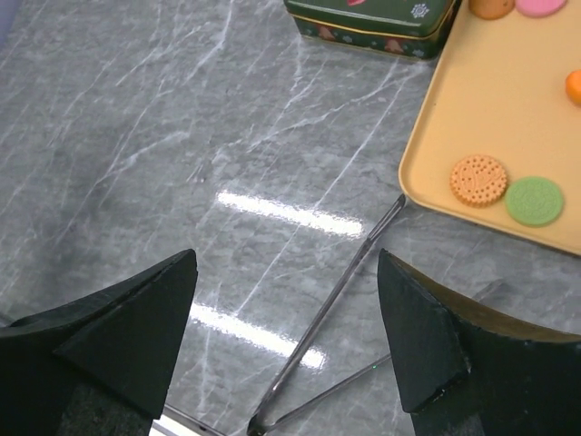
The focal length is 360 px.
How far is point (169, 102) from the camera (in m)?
0.48
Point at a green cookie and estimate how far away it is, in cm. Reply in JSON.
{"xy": [533, 202], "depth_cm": 31.0}
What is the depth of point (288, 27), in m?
0.45
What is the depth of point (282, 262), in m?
0.39
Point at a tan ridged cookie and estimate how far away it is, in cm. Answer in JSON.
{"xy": [478, 179], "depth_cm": 32.6}
